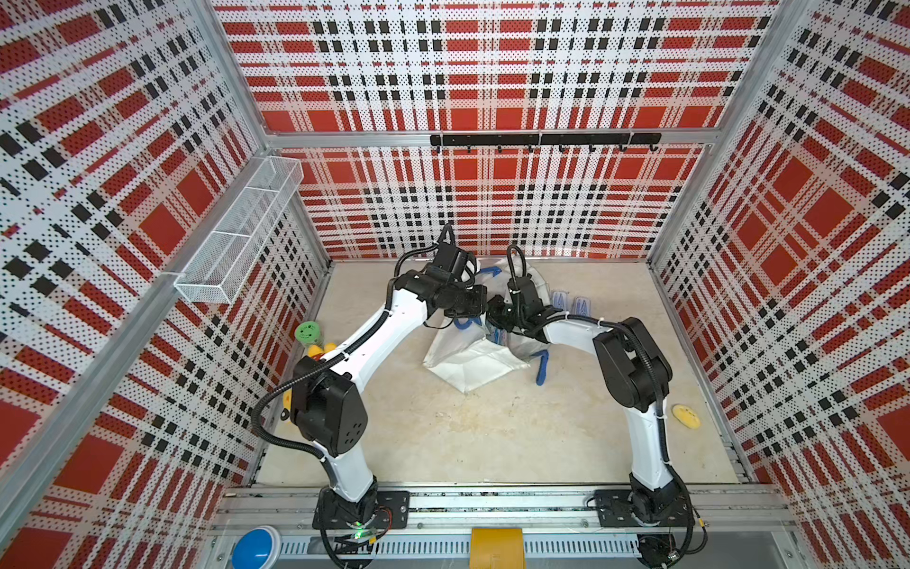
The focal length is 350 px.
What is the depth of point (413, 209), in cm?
112.1
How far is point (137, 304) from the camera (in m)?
0.578
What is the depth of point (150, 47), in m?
0.614
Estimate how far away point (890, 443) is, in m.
0.562
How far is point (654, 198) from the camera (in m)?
1.084
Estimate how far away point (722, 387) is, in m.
0.943
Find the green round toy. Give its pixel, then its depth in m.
(308, 332), 0.995 m
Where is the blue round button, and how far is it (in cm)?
(262, 540), 70.2 cm
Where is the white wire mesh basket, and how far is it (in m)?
(214, 273), 0.695 m
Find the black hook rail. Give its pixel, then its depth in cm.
(499, 140), 88.5 cm
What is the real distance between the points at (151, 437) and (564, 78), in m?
1.106
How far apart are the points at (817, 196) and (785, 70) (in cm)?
29.6
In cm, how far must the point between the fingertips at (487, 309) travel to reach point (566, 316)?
20.7
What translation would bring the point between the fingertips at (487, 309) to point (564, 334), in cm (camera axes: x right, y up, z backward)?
15.0, -4.3, 14.2
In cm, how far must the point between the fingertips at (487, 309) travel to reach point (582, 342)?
26.0
